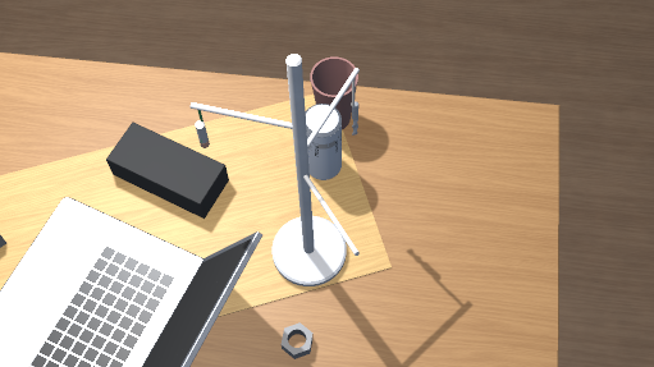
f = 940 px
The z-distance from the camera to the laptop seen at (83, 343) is 4.1 ft.
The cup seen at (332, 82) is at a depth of 4.5 ft.
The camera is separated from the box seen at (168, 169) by 4.4 ft.
